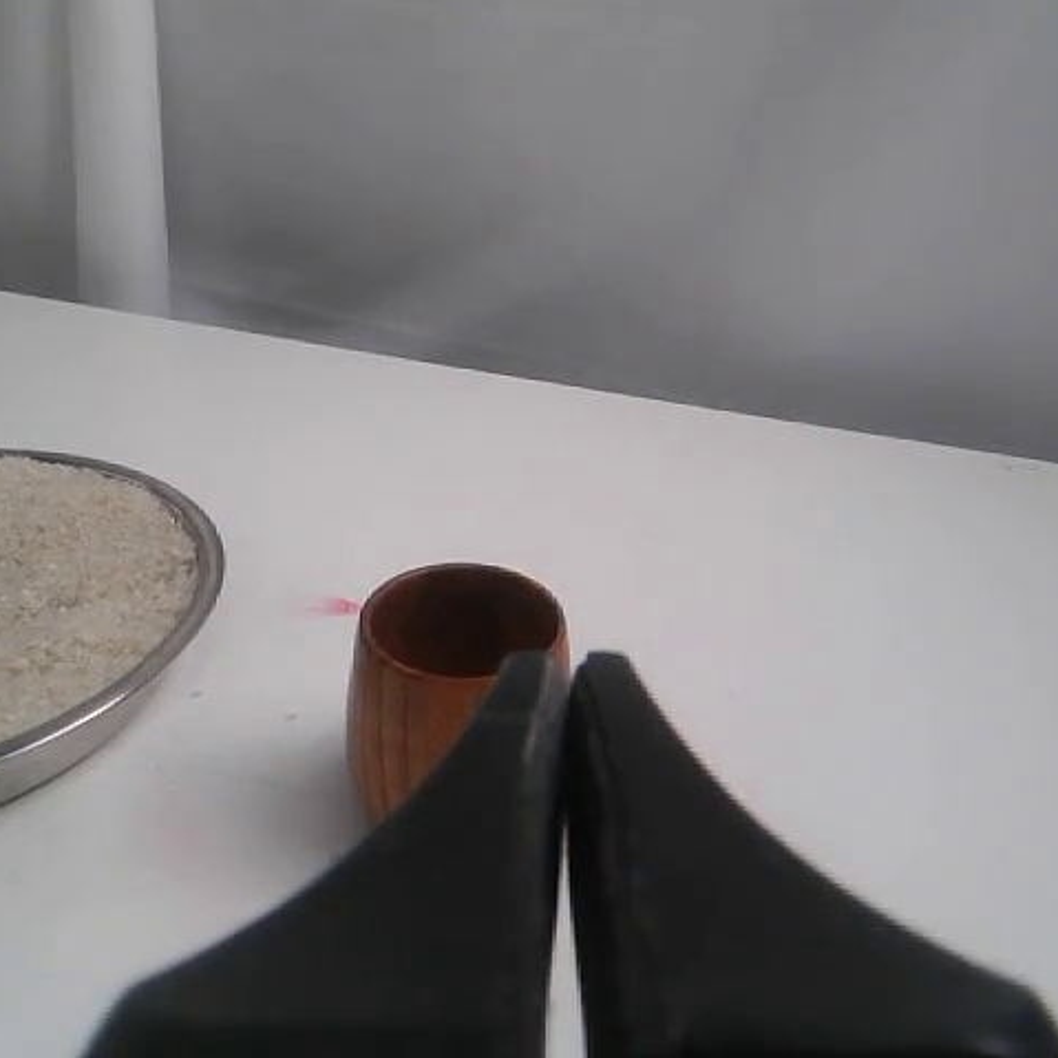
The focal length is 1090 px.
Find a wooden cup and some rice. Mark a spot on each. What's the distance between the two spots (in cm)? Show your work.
Wooden cup: at (442, 626), depth ≈ 38.4 cm
Rice: at (9, 582), depth ≈ 45.1 cm
Offset in the image plane ≈ 18.4 cm
Depth offset = 45.1 − 38.4 = 6.7 cm
Straight-line distance = √(offset in the image plane² + depth offset²) = √(18.4² + 6.7²) = 19.6 cm
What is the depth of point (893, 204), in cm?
74.1
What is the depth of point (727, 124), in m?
0.747
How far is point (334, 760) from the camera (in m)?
0.400
